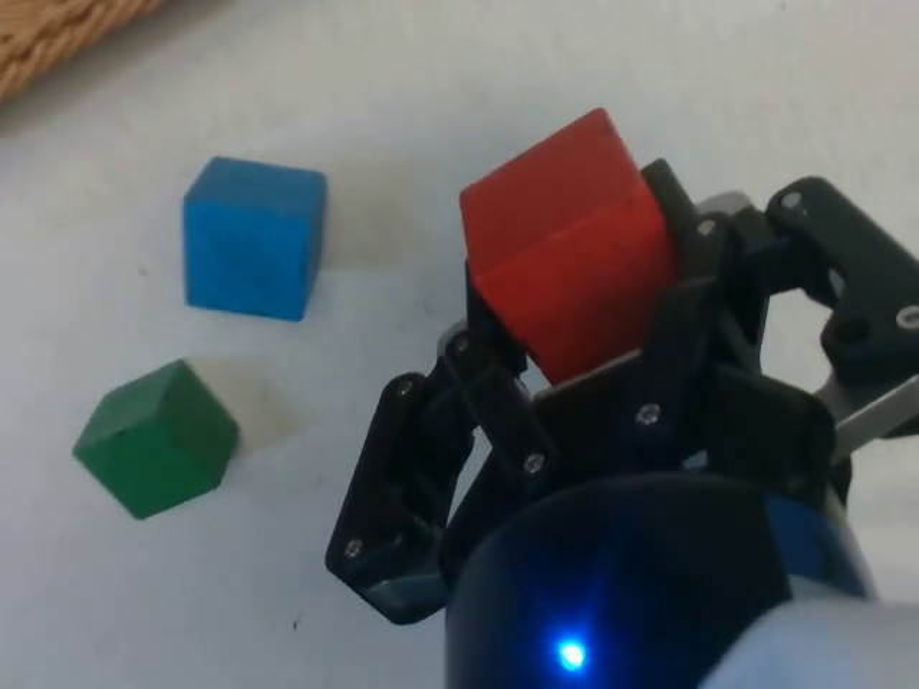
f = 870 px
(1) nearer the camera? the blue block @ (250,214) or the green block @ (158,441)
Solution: the blue block
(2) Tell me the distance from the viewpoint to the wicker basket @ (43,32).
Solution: 29.4 centimeters
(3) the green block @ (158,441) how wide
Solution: 6.6 centimeters
